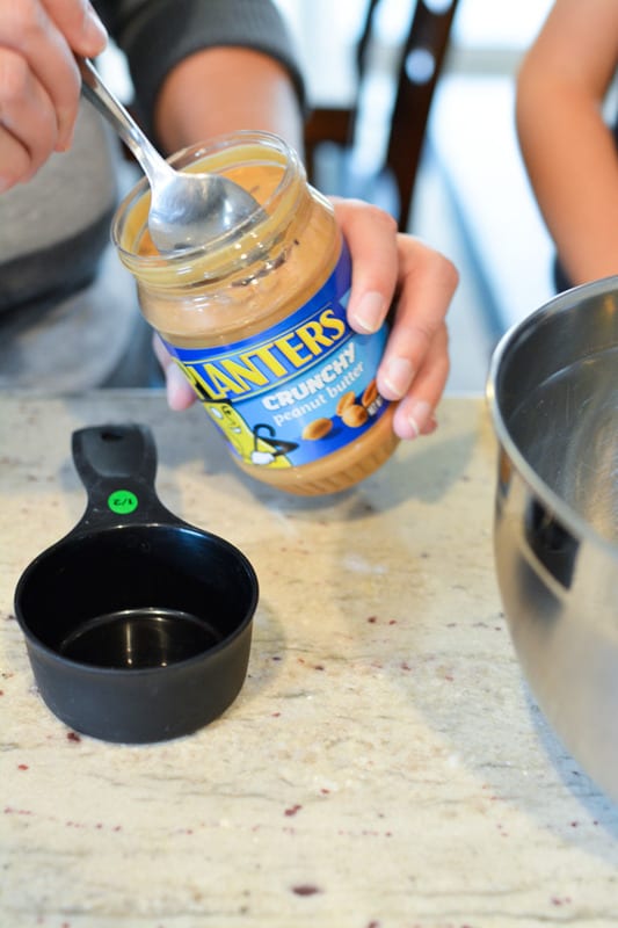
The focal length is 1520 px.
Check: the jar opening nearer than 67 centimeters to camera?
Yes

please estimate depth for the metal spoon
54.3 centimeters

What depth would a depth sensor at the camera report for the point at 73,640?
53.3 centimeters

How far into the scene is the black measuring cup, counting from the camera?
54.9 centimeters

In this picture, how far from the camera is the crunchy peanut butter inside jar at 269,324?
51.6 centimeters

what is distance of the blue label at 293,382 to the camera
52.4 centimeters

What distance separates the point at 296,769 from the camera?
49.8 centimeters

